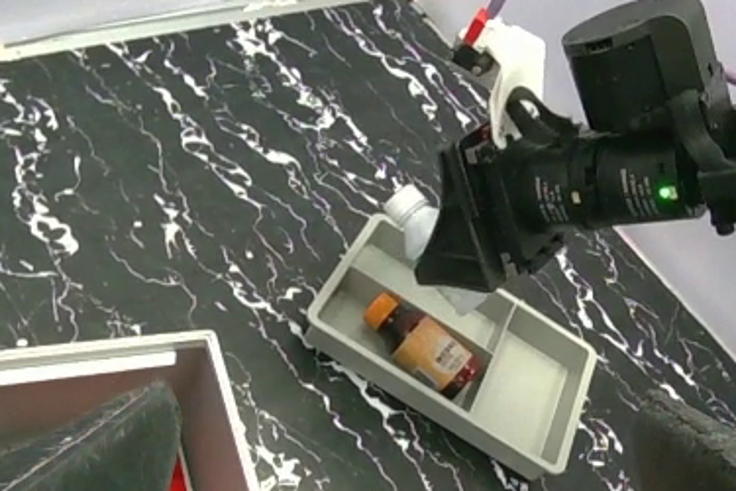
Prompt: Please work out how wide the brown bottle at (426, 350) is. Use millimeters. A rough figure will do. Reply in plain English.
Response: 46 mm wide.

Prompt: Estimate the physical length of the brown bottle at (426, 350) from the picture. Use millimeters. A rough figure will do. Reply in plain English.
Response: 99 mm or so.

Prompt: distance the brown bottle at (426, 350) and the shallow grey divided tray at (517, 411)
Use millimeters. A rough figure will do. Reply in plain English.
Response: My estimate is 113 mm.

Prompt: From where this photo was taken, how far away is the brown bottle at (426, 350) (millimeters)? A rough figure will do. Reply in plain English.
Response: It's about 601 mm away.

